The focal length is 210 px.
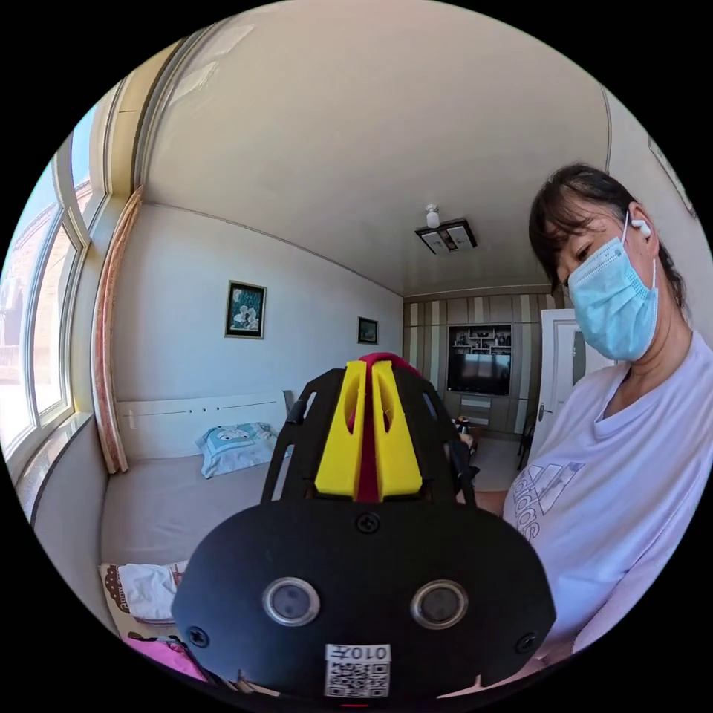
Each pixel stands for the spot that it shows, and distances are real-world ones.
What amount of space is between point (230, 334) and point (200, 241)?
44.05 inches

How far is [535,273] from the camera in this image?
2656 millimetres

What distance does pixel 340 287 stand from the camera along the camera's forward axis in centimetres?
321.4

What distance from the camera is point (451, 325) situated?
416.1cm

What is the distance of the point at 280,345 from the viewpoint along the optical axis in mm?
2466

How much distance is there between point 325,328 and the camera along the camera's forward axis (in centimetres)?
300.1

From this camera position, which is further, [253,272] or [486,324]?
[486,324]

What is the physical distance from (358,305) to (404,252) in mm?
1197

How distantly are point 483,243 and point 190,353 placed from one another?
3.714m

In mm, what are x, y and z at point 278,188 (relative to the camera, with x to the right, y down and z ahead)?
(-780, -1665, 1472)

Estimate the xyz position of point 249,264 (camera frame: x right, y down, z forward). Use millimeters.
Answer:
(-1295, -1154, 2091)

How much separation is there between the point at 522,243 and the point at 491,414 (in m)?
3.109

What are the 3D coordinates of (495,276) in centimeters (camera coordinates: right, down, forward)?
(248.1, -158.0, 315.4)

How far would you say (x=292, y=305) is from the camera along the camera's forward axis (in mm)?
2578

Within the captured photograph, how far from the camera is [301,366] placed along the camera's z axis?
8.867ft

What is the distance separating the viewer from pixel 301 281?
2.659 metres

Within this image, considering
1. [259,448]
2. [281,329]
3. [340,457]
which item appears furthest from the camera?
[281,329]

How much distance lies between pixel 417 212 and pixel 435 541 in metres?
2.540

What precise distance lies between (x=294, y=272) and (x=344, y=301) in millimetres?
990

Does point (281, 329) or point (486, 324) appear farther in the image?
point (486, 324)

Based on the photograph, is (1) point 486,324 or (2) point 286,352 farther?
(1) point 486,324

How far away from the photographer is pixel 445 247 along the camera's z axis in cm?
243.8

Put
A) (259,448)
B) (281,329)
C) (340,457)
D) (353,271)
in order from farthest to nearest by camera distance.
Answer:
(353,271)
(281,329)
(259,448)
(340,457)
